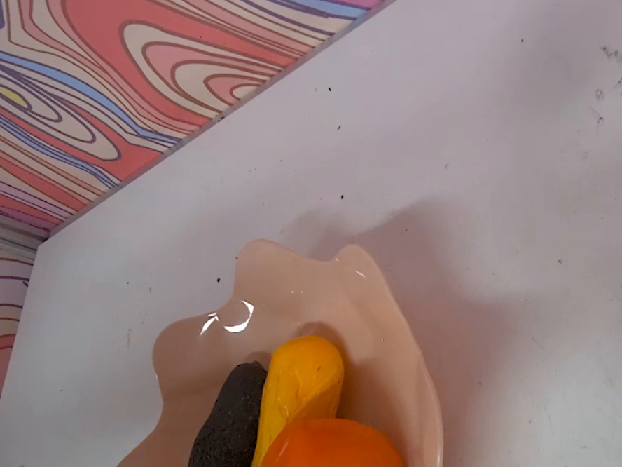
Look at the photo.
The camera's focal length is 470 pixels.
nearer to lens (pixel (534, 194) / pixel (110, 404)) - pixel (534, 194)
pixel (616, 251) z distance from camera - 0.22 m
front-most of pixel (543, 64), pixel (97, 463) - pixel (543, 64)
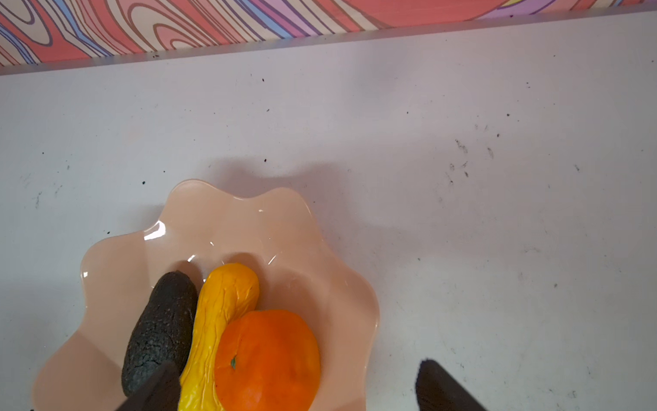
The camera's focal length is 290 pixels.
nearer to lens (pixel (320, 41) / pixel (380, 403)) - pixel (380, 403)
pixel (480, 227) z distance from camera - 0.29 m
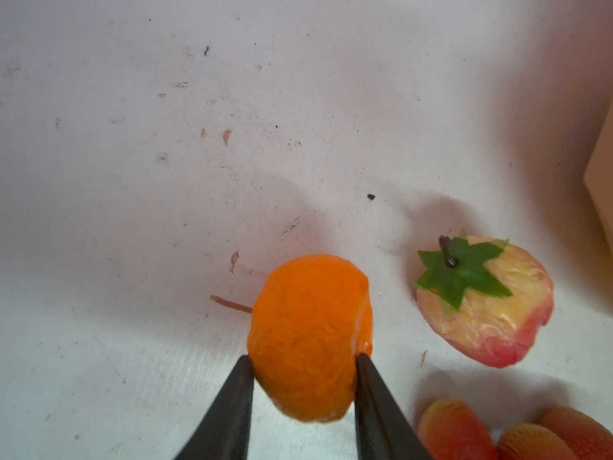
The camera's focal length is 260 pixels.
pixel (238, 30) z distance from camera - 0.14 m
